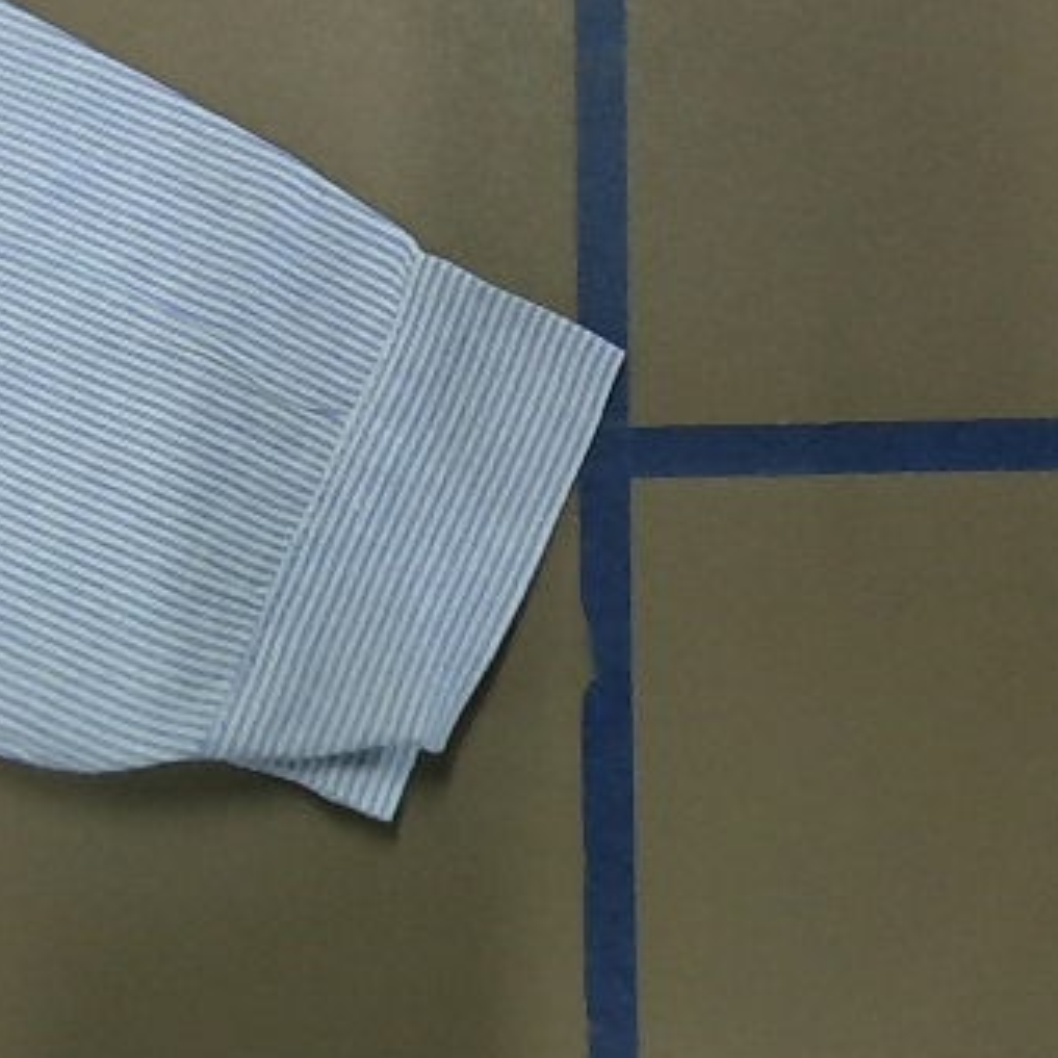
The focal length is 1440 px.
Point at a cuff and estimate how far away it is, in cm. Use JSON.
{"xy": [432, 516], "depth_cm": 27.6}
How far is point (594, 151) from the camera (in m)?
0.282
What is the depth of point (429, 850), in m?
0.277
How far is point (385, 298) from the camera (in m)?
0.280
